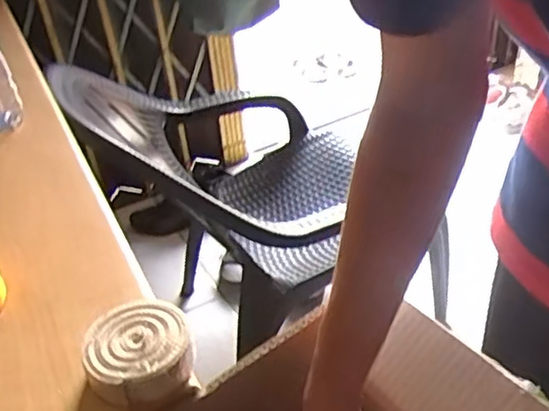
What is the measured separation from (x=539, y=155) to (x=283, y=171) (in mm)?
998

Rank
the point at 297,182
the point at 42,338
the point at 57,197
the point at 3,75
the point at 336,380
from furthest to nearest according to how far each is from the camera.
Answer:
1. the point at 297,182
2. the point at 3,75
3. the point at 57,197
4. the point at 42,338
5. the point at 336,380

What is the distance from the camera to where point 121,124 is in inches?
47.86

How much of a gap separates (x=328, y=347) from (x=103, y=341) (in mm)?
164

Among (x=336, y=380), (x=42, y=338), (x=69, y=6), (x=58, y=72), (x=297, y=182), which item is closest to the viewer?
(x=336, y=380)

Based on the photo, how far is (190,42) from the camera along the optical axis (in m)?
1.804

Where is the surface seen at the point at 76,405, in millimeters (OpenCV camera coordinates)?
(-141, 143, 421)

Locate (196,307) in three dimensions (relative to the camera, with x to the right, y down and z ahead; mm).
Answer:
(-199, 260, 1525)

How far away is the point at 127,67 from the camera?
1760mm

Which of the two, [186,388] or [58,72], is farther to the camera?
[58,72]

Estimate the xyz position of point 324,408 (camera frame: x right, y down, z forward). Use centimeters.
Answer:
(3.5, 14.3, 41.6)

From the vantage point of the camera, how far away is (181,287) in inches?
63.57

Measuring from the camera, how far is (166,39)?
5.769ft

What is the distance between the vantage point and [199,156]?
6.747 ft

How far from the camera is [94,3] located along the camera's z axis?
5.329 ft

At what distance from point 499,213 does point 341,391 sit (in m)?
0.210

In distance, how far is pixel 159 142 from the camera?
1.300m

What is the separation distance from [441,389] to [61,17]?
1.445 metres

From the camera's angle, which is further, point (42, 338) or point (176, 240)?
point (176, 240)

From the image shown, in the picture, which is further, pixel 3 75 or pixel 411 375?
pixel 3 75

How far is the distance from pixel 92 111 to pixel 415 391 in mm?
834

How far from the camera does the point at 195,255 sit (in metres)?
1.516

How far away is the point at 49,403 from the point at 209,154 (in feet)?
5.530
